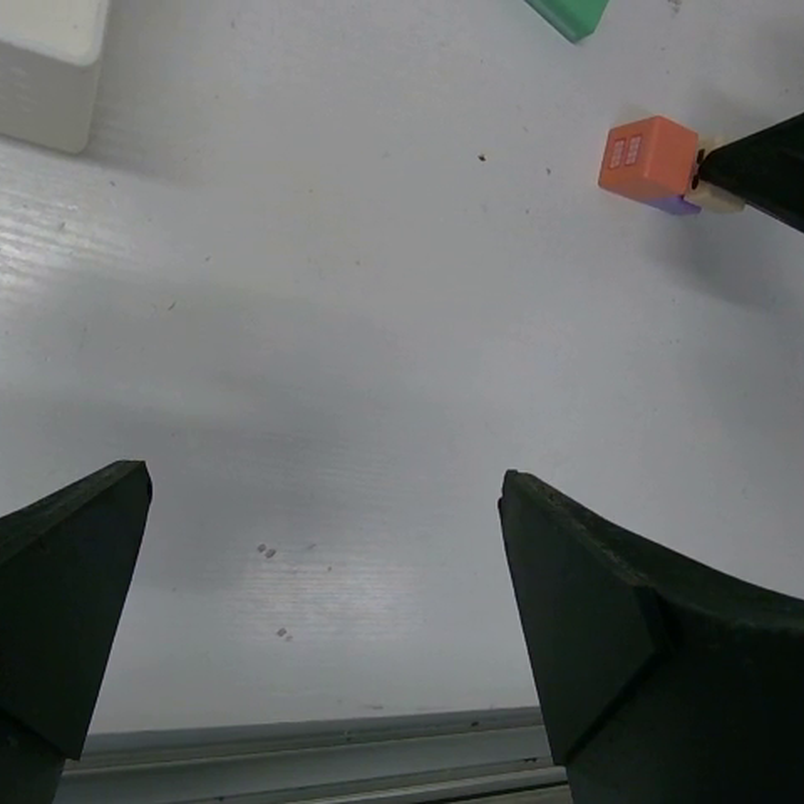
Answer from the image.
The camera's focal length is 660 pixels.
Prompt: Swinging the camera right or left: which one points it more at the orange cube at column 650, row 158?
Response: right

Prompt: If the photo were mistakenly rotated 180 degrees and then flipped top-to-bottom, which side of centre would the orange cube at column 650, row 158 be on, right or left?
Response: left

